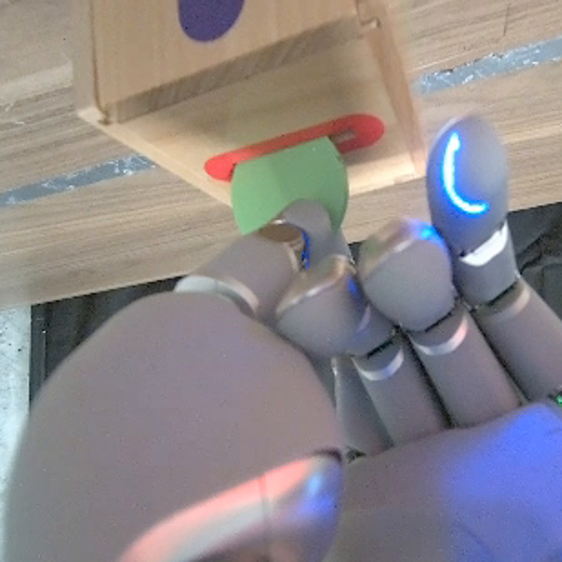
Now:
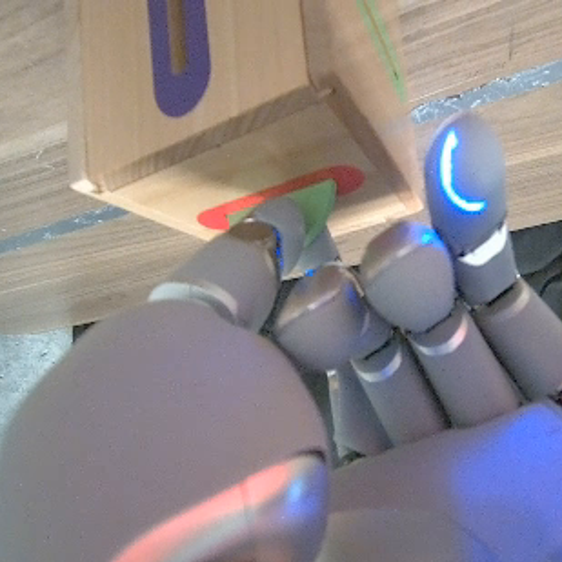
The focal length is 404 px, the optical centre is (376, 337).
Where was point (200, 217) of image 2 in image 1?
[208, 164]
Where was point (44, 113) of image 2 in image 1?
[18, 60]
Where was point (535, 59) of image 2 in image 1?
[529, 36]
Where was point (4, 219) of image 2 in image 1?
out of view
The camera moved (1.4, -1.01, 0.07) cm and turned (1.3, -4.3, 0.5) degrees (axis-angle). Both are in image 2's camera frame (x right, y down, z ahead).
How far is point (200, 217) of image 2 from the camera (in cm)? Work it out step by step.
Same point in image 1: (208, 164)
Lens distortion: small, but non-square pixels can throw off triangulation
Depth by eye ≈ 15.2 cm
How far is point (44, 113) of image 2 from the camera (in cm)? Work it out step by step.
Same point in image 1: (18, 60)
Lens distortion: small, but non-square pixels can throw off triangulation
Depth by eye ≈ 21.3 cm
